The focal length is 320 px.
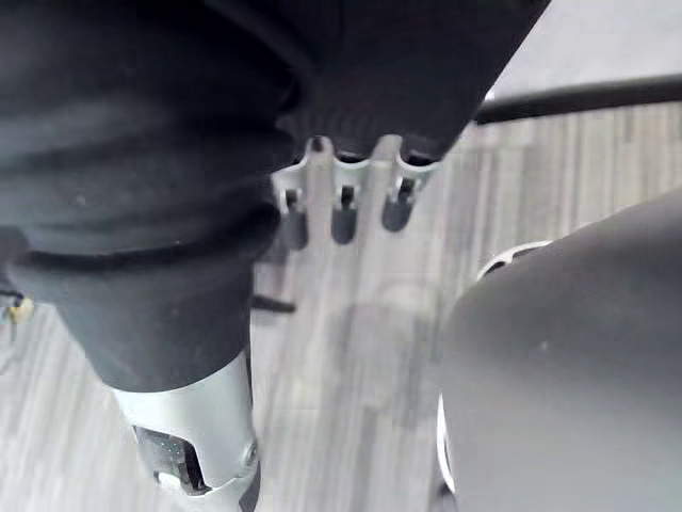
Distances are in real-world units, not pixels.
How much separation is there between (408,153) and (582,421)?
4.54 inches

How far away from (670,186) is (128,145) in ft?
2.384

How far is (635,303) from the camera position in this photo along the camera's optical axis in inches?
4.21

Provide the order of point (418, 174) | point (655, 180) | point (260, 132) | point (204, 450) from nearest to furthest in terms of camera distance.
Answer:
point (260, 132)
point (204, 450)
point (418, 174)
point (655, 180)

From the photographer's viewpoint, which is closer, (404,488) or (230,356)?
(230,356)

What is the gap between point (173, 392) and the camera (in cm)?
6.8

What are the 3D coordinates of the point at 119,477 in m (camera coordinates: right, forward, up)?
(-0.524, 0.790, -0.510)

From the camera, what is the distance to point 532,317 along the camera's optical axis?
0.458ft

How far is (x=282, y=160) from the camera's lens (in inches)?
2.37

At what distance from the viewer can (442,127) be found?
80mm

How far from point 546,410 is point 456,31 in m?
0.138

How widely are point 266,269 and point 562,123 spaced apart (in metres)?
0.667

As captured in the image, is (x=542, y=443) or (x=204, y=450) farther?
(x=542, y=443)

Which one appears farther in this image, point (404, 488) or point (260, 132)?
point (404, 488)

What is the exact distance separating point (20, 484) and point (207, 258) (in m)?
1.456

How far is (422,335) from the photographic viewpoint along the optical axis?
23.70 inches

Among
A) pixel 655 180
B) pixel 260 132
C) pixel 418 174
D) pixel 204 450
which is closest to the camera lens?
pixel 260 132

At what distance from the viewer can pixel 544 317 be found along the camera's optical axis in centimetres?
13.5

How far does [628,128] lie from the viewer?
53.5 centimetres

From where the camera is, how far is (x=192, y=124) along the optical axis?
0.046m

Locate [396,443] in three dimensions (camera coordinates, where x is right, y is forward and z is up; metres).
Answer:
(0.115, 0.578, -0.310)

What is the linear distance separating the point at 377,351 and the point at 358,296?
0.118 meters

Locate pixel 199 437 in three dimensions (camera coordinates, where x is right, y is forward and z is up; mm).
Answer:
(-31, 75, -39)
